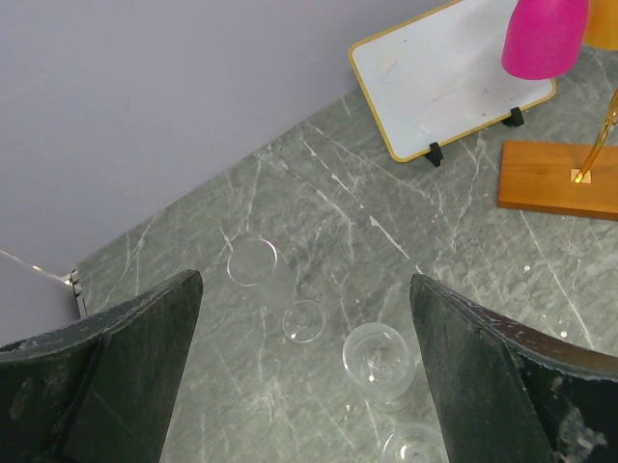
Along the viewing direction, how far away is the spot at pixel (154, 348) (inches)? 4.2 inches
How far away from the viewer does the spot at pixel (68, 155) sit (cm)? 58.0 centimeters
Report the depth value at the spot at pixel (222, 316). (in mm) 595 millimeters
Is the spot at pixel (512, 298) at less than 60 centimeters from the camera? yes
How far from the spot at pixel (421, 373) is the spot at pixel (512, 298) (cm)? 15.9 centimeters
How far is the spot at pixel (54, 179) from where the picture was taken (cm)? 59.6 centimeters
